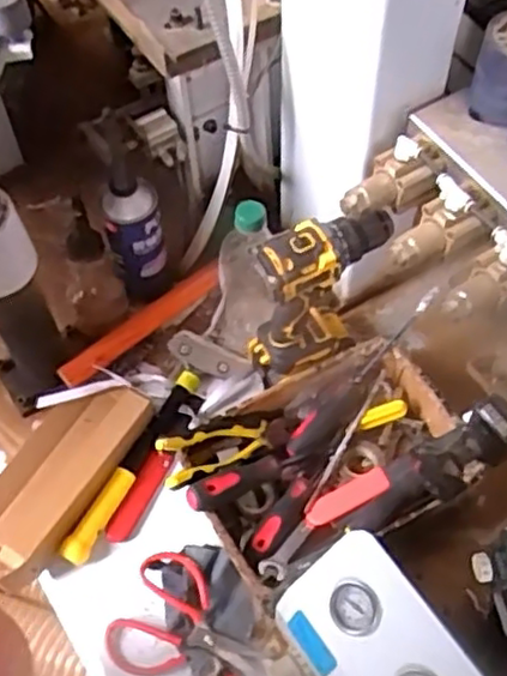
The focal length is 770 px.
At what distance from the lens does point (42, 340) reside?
2.959ft

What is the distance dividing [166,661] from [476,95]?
2.045 feet

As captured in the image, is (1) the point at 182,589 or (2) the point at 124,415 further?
(2) the point at 124,415

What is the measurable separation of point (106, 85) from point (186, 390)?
605mm

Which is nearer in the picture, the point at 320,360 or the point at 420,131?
the point at 420,131

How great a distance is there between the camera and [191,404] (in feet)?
2.99

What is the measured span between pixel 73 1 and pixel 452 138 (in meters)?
0.81

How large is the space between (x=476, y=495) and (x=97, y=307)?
49.1 cm

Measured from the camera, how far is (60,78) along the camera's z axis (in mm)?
1318

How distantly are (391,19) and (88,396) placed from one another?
51.1 cm

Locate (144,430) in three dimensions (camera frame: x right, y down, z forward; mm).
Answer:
(-123, 106, 876)

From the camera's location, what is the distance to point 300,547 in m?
0.78

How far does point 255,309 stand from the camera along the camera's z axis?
3.071 feet

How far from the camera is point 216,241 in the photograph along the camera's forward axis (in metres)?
1.02

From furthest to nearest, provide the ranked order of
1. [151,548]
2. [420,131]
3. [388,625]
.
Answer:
[151,548] > [420,131] > [388,625]

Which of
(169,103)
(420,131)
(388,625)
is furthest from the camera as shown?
(169,103)

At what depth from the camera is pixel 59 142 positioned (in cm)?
130.7

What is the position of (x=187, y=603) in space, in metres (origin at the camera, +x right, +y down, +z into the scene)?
(-0.068, 0.273, 0.781)

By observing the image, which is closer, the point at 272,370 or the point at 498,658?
the point at 498,658

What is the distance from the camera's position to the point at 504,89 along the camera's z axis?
2.299 feet

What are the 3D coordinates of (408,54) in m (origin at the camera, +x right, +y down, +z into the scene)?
(0.138, -0.251, 0.701)

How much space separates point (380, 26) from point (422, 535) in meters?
0.51

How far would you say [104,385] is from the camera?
0.90 m
